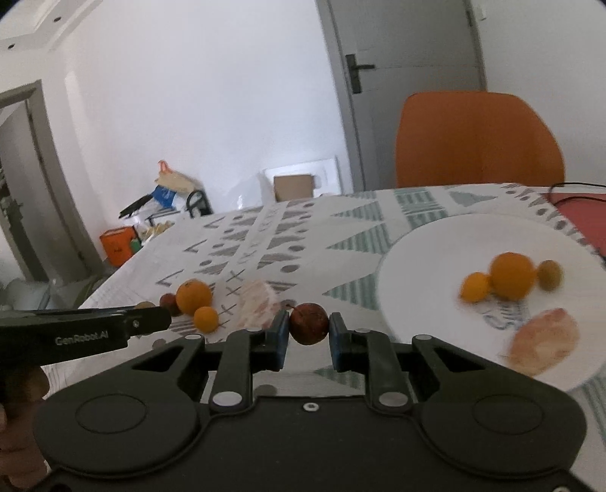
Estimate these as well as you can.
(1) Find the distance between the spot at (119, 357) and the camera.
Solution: Depth: 23.2 cm.
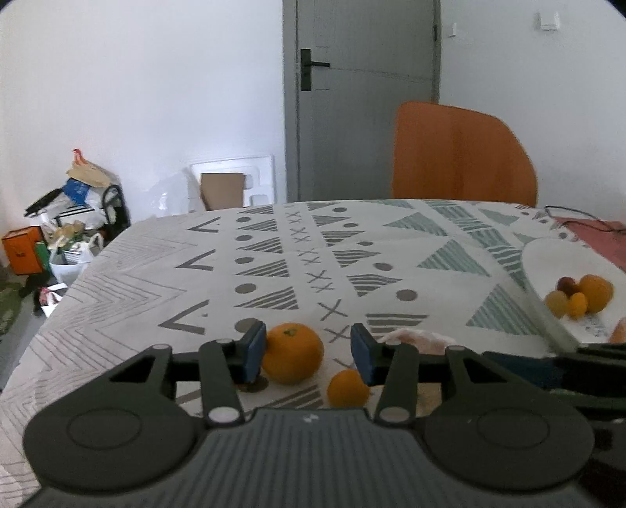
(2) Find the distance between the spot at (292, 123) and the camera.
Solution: Depth: 142.6 cm.
